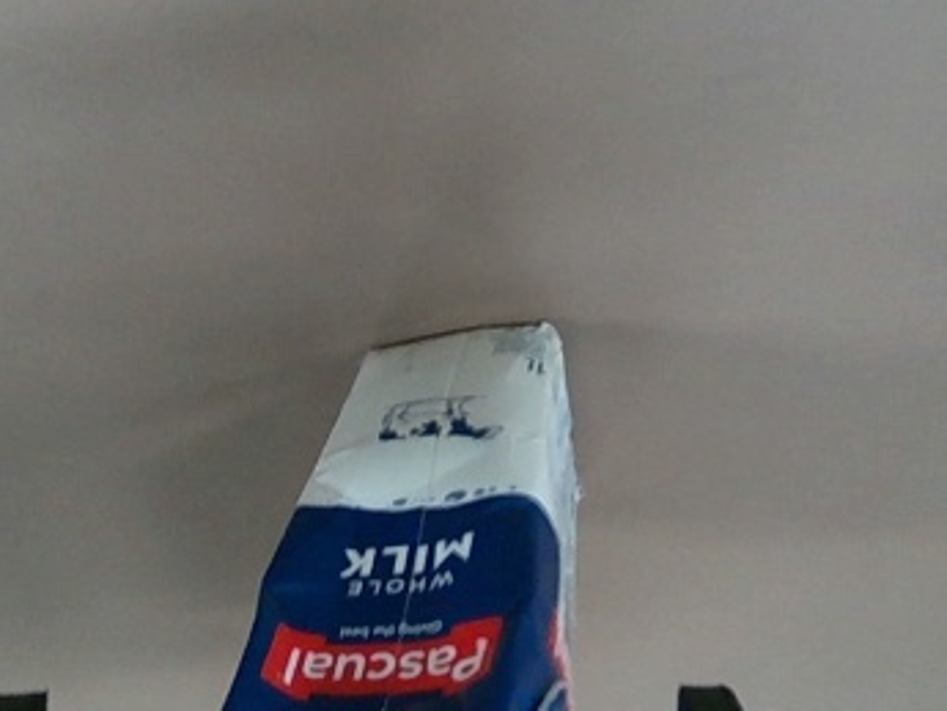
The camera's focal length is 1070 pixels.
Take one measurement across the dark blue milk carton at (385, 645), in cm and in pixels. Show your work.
True size: about 7.6 cm
Opposite edges: (248, 642), (566, 651)
Size in the image = sqrt((566 - 248)^2 + (651 - 642)^2) = 318 px
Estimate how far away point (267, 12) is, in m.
0.354
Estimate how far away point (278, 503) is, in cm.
43.2
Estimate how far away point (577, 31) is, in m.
0.349
